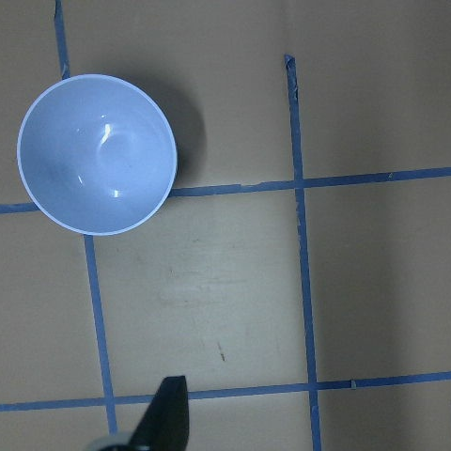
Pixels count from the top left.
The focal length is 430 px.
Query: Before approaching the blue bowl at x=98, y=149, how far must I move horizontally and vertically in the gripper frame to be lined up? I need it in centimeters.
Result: left by 21.3 / up by 10.7
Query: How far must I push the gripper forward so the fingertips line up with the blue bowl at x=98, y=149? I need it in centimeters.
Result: 32.1
